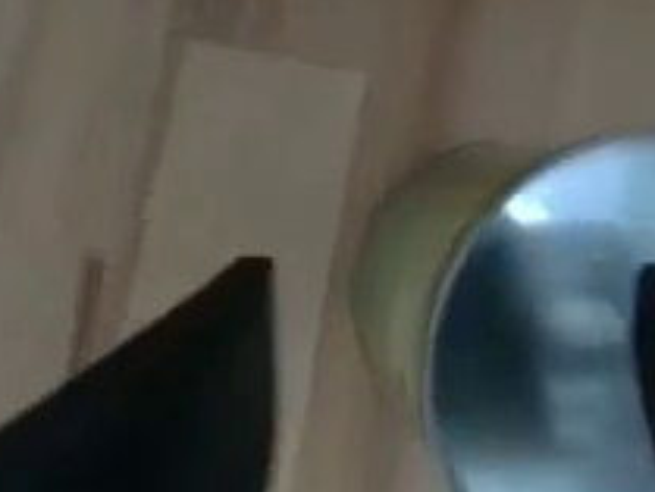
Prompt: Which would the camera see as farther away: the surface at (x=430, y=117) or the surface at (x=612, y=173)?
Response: That would be the surface at (x=430, y=117).

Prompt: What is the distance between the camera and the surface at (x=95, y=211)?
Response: I'd say 22.9 cm.

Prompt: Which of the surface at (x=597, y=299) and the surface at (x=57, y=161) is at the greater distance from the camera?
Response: The surface at (x=57, y=161) sits farther back.

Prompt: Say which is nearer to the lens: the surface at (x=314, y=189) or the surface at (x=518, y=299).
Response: The surface at (x=518, y=299), I think.

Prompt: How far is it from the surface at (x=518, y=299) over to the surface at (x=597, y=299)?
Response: It's about 1.1 cm.

